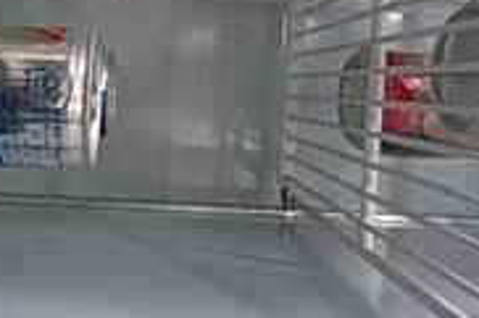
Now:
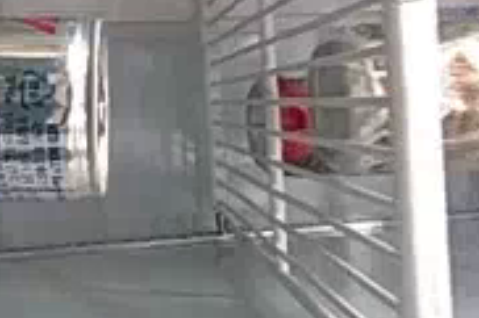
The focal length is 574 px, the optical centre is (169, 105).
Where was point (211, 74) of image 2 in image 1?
[295, 46]
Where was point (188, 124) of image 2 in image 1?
[262, 95]
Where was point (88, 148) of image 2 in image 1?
moved
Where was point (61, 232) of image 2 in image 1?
[122, 187]
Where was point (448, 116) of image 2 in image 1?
out of view
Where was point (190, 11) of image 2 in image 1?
out of view
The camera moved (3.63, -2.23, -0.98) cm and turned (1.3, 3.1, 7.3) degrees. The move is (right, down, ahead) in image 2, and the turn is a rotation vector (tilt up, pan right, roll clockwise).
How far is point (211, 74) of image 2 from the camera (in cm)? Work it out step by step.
Match in image 1: (295, 46)
Lens distortion: small
With the camera's turn undone = (295, 46) rotated by (-1.3, -3.1, -7.3) degrees = (255, 46)
Parallax in x = 255 - 211 = 44 px
Pixels from centre = 255 - 169 = 86 px
Depth = (focal length * move right - pixels from centre * move ahead) / parallax = (574 * 3.63 - 86 * (-0.98)) / 44 = (2083.62 - (-84.28)) / 44 = 2167.9 / 44 = 49.3 cm
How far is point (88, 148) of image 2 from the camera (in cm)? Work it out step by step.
Match in image 1: it moved, so can't triangulate
Estimated depth: about 14.3 cm
